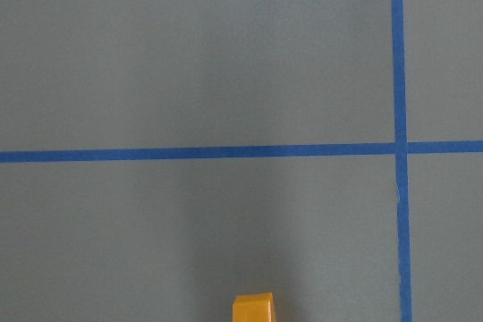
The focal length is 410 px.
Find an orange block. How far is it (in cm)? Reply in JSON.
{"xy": [253, 310], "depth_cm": 33.4}
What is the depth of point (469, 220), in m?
0.351
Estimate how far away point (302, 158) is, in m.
0.359
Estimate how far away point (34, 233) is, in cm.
36.7
